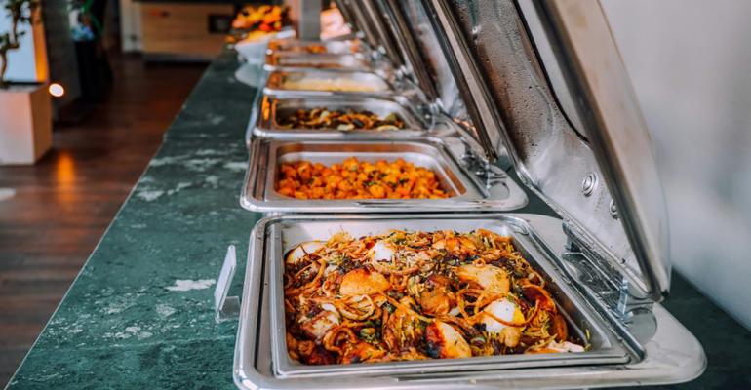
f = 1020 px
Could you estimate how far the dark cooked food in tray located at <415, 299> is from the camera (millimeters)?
The dark cooked food in tray located at <415, 299> sits about 1084mm away.
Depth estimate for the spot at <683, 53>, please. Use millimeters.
The camera is 1261mm from the spot at <683, 53>.
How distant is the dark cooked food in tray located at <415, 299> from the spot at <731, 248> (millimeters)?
It comes to 389mm.
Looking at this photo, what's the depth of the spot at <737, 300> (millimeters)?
1173mm.
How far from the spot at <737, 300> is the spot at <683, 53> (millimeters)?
Roughly 312mm.
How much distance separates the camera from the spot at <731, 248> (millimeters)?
Maybe 1188mm.
